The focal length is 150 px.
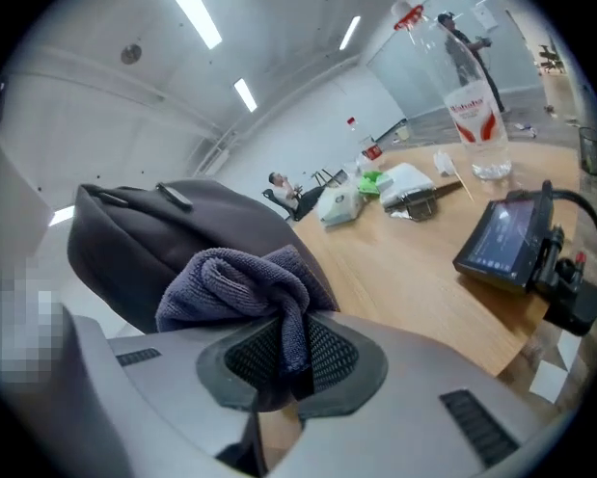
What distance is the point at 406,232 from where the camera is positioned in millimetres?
235

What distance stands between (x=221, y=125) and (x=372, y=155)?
4597mm

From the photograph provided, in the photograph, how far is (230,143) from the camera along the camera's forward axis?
11.083 ft

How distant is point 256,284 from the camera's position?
0.093 metres

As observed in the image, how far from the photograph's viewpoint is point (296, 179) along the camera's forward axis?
436.1cm

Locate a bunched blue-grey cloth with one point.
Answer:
[245, 286]

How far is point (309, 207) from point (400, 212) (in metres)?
2.238

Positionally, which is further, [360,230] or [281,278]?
[360,230]

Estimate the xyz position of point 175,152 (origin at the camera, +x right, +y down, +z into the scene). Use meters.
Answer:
(-2.940, -2.059, 2.522)

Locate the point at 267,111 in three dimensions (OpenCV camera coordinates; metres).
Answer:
(-0.868, -3.664, 3.320)

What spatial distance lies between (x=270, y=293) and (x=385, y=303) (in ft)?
0.587

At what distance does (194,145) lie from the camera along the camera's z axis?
2.918 meters

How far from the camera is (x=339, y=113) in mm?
3538

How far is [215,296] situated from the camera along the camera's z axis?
0.080 meters

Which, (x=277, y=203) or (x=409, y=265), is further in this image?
(x=277, y=203)

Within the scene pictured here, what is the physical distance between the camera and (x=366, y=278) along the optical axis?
0.239 metres

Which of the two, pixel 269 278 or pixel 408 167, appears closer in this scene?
pixel 269 278

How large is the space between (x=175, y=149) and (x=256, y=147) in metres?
2.284
